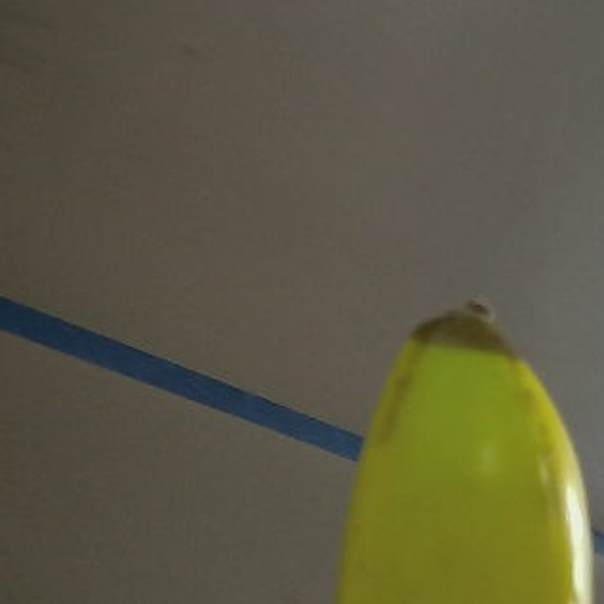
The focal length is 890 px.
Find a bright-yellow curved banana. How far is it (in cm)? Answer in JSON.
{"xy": [467, 553], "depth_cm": 10.8}
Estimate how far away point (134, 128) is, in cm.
31.2
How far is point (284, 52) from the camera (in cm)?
34.2
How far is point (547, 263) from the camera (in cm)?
41.8
